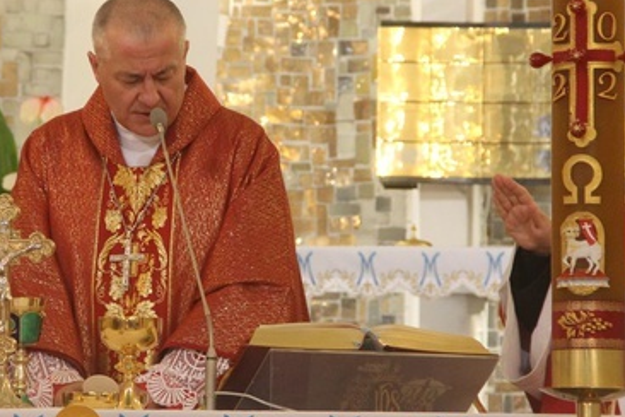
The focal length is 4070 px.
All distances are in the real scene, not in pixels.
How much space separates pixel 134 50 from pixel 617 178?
323cm

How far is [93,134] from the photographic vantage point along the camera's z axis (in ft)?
34.8

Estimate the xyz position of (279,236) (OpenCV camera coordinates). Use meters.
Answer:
(-0.08, 0.07, 10.15)

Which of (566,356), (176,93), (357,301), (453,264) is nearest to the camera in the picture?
(566,356)

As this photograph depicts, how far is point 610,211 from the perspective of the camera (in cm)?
693

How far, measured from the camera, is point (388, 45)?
57.2 feet

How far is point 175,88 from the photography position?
10.2 m

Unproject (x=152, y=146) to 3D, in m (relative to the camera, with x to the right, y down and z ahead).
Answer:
(-0.42, -0.16, 10.72)

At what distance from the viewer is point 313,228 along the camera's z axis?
19.1m

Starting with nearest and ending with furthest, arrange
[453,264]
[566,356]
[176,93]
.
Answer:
[566,356], [176,93], [453,264]

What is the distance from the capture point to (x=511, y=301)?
30.4 ft

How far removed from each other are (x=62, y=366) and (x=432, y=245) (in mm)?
7691

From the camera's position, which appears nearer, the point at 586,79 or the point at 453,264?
the point at 586,79

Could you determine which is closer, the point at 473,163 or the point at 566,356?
the point at 566,356

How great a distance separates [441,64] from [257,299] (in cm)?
777

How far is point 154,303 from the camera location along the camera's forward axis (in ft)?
33.6

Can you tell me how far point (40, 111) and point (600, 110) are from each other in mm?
8492

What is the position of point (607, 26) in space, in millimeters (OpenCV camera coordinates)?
(511, -316, 7080)

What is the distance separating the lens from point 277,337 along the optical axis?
7936 millimetres

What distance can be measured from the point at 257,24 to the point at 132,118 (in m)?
8.91

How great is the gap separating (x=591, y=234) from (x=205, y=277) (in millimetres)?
3166

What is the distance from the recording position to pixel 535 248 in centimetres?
899

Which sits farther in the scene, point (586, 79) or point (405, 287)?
point (405, 287)
